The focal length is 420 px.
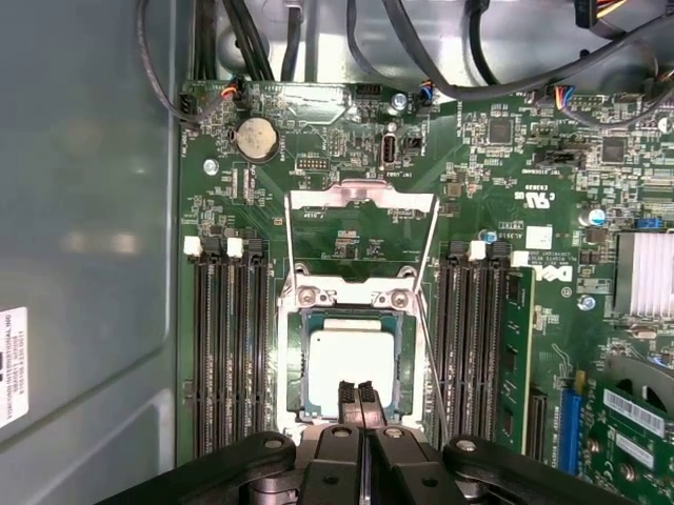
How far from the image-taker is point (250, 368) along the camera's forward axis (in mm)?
217

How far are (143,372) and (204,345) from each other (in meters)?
0.034

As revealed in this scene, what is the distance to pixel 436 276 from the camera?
215mm

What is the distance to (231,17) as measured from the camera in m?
0.220

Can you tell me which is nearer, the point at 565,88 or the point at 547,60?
the point at 565,88

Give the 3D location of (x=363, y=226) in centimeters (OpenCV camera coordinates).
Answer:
(1.5, -1.7, 21.5)

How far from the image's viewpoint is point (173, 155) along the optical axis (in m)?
0.210

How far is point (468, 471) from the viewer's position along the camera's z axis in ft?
0.324

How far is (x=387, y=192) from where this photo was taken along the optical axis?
16.3 centimetres

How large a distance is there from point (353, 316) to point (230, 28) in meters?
0.169

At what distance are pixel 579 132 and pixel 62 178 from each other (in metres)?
0.230

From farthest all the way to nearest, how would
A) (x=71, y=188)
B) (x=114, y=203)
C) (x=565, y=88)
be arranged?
(x=565, y=88)
(x=114, y=203)
(x=71, y=188)

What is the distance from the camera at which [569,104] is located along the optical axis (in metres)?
0.212

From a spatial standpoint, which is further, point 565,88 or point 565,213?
point 565,213

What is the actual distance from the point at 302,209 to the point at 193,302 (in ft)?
0.240

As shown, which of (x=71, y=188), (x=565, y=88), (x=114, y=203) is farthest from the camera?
(x=565, y=88)

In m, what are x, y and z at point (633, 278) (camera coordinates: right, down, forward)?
(0.148, 0.009, 0.204)

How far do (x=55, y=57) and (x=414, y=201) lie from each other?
128 millimetres

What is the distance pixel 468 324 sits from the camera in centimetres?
21.4

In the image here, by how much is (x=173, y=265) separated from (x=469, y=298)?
0.152 metres

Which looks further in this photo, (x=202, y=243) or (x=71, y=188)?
(x=202, y=243)

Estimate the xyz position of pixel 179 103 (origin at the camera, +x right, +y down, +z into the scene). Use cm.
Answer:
(-7.7, -7.8, 20.6)

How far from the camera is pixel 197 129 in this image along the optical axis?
213mm
